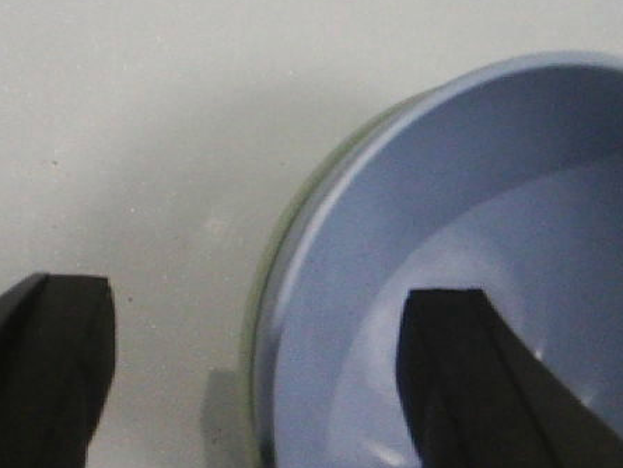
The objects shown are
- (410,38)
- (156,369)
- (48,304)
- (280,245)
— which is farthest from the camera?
(410,38)

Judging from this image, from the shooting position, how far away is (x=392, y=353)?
19.7 cm

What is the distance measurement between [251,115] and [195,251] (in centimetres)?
4.4

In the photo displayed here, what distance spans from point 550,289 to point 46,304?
0.148 metres

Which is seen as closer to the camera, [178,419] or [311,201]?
[311,201]

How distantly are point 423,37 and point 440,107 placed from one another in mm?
84

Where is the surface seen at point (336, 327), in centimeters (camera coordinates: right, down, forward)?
(0.6, 2.4, 18.3)

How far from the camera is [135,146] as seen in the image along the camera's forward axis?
0.633ft

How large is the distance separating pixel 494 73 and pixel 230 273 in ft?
0.313

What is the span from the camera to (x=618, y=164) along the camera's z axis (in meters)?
0.171

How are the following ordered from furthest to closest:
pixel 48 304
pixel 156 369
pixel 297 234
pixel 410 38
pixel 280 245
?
pixel 410 38
pixel 156 369
pixel 280 245
pixel 297 234
pixel 48 304

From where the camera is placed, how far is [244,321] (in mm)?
199

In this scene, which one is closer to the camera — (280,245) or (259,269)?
(280,245)

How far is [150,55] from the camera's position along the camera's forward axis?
194mm

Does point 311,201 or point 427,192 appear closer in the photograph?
point 311,201

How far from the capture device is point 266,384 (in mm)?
133

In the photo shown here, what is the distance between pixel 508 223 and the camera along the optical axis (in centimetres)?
19.8

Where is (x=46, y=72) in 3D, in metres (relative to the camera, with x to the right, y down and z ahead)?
(-0.074, -0.045, 0.186)

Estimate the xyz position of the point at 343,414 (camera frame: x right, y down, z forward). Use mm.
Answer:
(8, 47, 188)

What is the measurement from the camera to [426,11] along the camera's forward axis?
0.718ft

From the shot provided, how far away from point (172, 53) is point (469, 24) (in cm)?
9.8

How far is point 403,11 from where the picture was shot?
216mm

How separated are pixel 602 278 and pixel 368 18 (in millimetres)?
101
